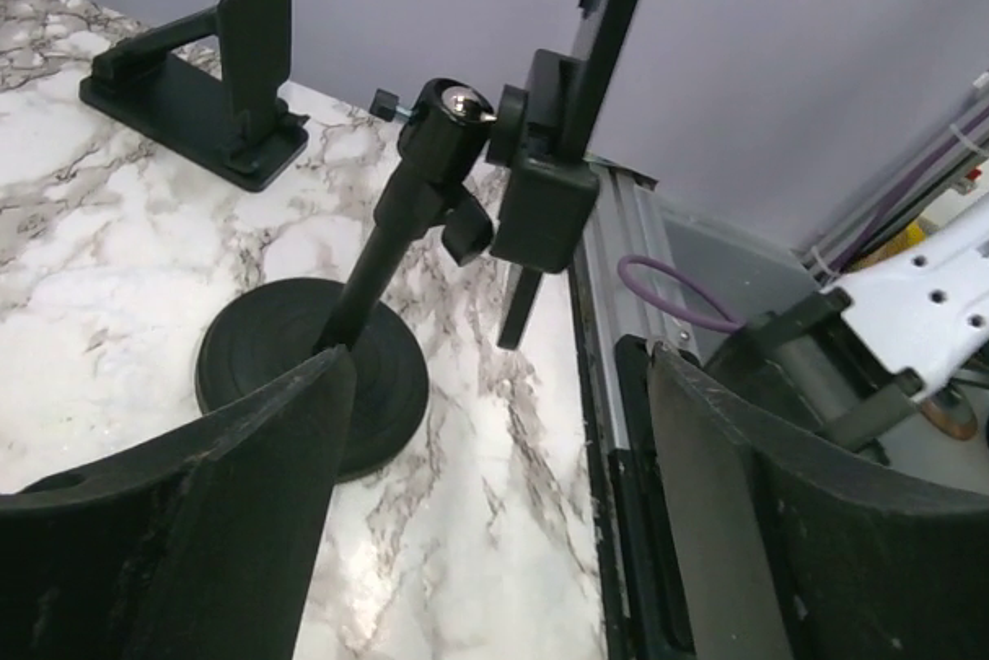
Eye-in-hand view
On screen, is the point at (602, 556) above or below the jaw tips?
The point at (602, 556) appears below the jaw tips in the photo.

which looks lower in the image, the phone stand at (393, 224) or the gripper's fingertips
In the image, the gripper's fingertips appear lower than the phone stand at (393, 224).

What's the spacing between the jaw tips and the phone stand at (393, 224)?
The straight-line distance between the gripper tips and the phone stand at (393, 224) is 4.1 in.

